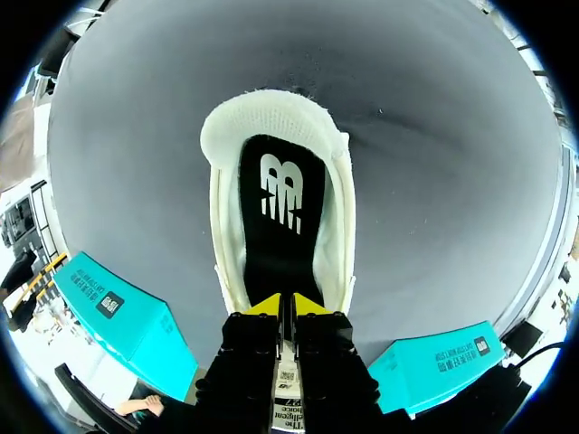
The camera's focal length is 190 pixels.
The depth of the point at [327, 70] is 12.4 centimetres.
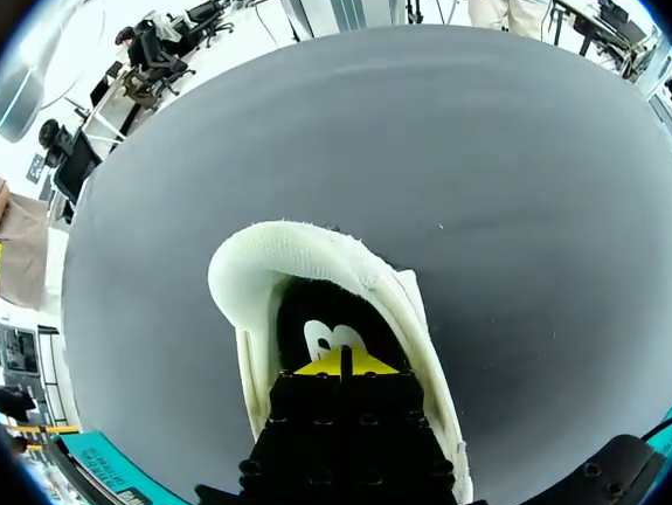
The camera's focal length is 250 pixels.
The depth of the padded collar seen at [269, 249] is 6.5 centimetres.
